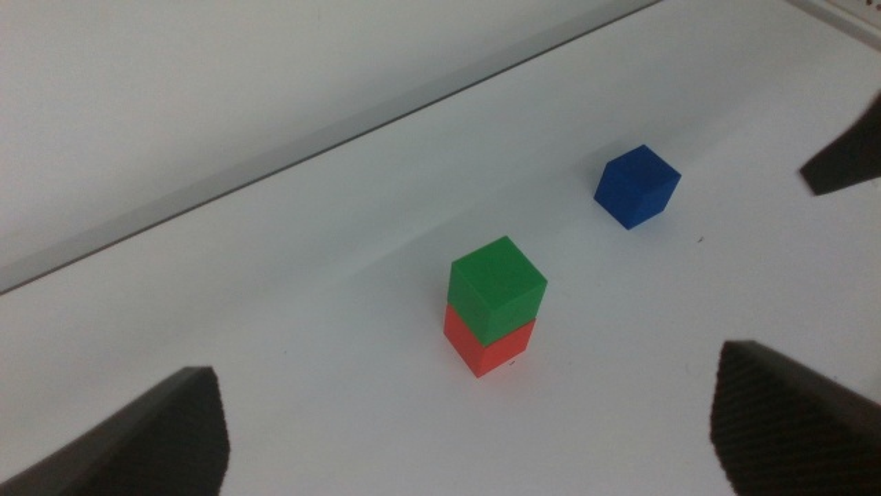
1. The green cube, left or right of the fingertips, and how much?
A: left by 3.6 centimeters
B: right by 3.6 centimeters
B
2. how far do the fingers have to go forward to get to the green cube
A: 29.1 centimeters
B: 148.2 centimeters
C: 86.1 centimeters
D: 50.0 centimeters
A
